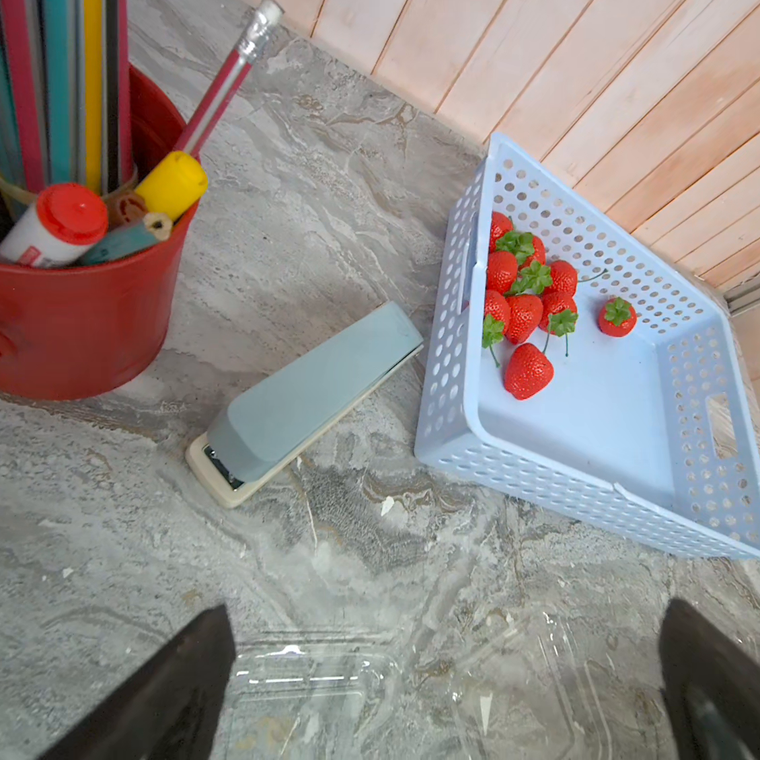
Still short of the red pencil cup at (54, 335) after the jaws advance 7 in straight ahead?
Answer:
no
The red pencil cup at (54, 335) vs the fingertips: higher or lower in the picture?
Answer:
higher
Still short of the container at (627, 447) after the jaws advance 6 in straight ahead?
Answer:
yes
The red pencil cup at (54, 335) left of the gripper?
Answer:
yes
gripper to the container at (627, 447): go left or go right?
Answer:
right
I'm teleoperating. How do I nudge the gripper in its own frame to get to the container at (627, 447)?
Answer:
7.1 in right / 7.1 in down / 11.9 in forward
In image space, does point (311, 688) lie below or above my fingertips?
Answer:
below
